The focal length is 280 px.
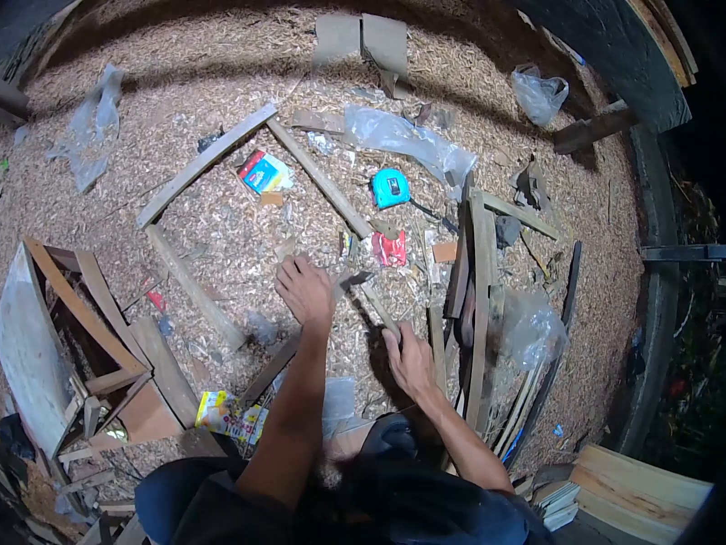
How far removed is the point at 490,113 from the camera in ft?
2.02

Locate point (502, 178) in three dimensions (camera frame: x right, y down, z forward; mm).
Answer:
(370, -244, 642)

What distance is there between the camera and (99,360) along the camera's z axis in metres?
0.31

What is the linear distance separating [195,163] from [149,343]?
1.191 feet

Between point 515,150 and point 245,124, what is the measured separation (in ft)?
2.23

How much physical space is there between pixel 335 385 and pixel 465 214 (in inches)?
18.08

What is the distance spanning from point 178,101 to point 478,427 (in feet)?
3.34

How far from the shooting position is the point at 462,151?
2.000 ft

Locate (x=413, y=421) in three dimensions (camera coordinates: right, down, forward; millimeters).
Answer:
(119, 333, 559)

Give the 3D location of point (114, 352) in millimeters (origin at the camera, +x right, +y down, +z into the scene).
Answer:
(-424, 140, 323)

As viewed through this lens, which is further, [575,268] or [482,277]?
[575,268]

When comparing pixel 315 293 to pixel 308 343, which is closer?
pixel 308 343

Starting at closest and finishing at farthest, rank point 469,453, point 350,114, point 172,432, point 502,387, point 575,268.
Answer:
point 469,453 → point 172,432 → point 350,114 → point 502,387 → point 575,268

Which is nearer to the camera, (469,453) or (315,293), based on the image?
(469,453)

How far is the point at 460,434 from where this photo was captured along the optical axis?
36.0 centimetres

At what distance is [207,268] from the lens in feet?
1.56

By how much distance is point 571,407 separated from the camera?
0.75m

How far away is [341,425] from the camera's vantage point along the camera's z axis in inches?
21.30

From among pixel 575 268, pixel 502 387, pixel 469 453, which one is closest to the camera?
pixel 469 453

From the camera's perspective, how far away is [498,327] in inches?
21.11

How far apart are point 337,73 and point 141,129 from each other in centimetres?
45.5

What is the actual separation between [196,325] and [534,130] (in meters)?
1.00

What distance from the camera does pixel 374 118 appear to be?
552mm
